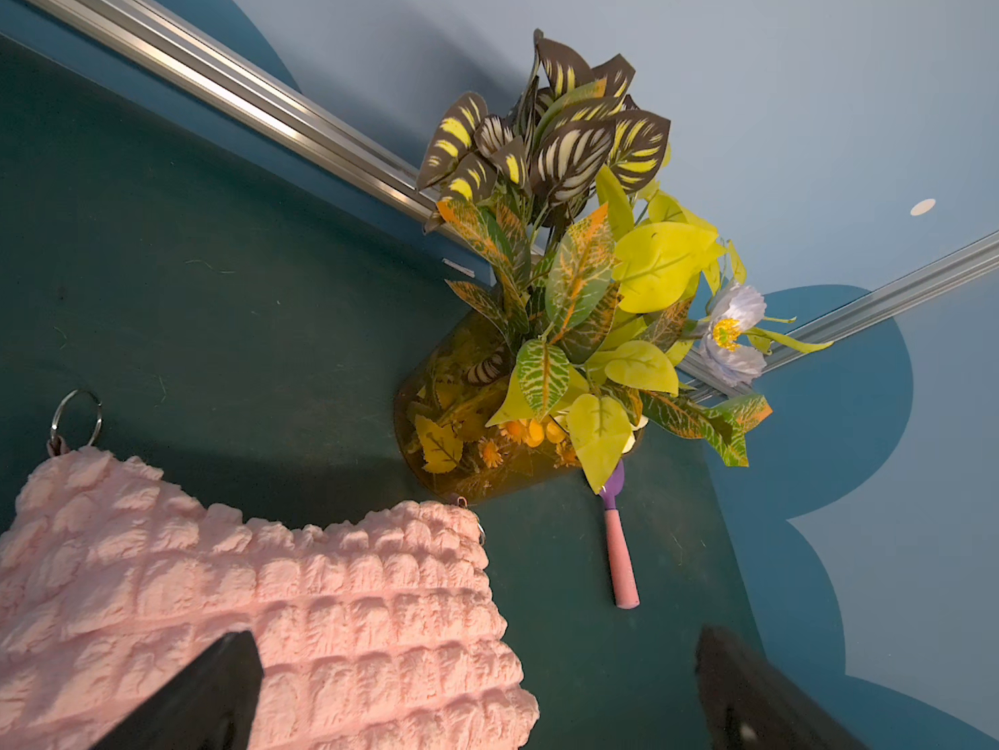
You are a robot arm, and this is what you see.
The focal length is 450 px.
What's the left-right separation from the fingertips to the decoration at pixel (x=529, y=398) in cm?
Answer:
right: 2.5
By how much should the gripper move forward to bring its tips level with the decoration at pixel (x=529, y=398) in cm? Digits only.
Answer:
12.8
